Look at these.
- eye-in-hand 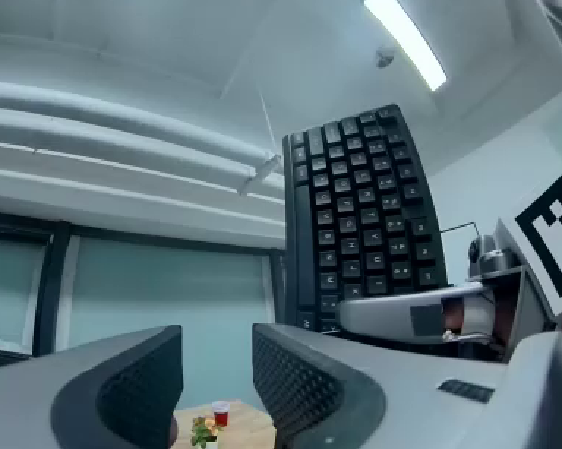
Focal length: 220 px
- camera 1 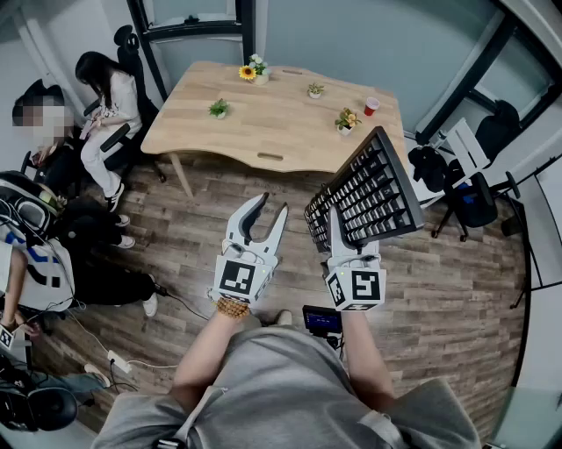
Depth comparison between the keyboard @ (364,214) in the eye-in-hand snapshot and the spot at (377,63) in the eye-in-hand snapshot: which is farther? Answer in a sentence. The spot at (377,63) in the eye-in-hand snapshot is the farther one.
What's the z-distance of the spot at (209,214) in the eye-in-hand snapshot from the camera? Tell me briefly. Roughly 1.38 meters from the viewpoint.
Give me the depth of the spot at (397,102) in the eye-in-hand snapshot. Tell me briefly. Estimated at 2.35 meters.
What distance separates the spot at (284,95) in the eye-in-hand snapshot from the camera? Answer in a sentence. Its depth is about 2.05 meters.
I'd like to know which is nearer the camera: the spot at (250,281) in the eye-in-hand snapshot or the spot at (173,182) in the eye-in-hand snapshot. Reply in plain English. The spot at (173,182) in the eye-in-hand snapshot, by the look of it.
